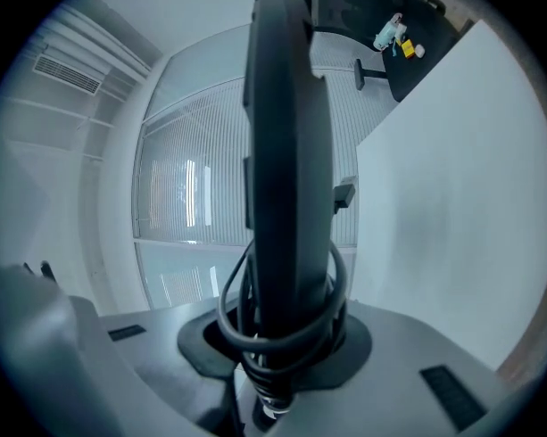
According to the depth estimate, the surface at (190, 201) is seventy-one centimetres from the camera.
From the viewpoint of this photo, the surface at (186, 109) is seventy-one centimetres away.
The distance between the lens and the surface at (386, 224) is thirty-two centimetres.
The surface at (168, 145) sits seventy-four centimetres from the camera.
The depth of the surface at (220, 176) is sixty-seven centimetres.
